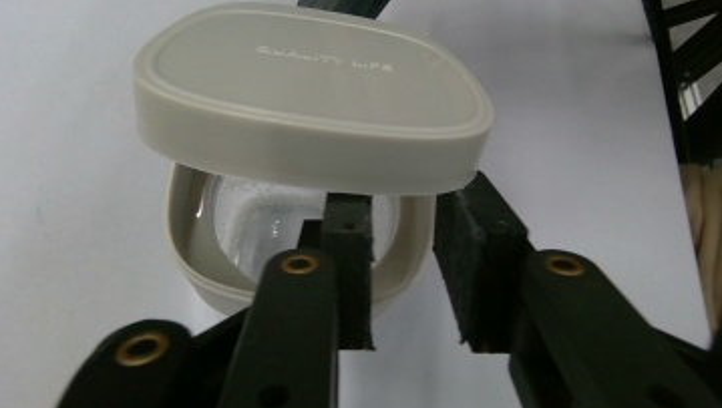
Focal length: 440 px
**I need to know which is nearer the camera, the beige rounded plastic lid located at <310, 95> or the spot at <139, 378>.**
The spot at <139, 378>

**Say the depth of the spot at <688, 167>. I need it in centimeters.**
About 34.9 cm

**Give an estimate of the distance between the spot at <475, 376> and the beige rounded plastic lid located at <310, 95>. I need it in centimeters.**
About 17.9 cm

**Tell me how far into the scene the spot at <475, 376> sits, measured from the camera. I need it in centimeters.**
About 20.9 cm

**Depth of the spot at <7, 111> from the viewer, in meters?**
About 0.223 m

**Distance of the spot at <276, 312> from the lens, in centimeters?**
About 6.4 cm

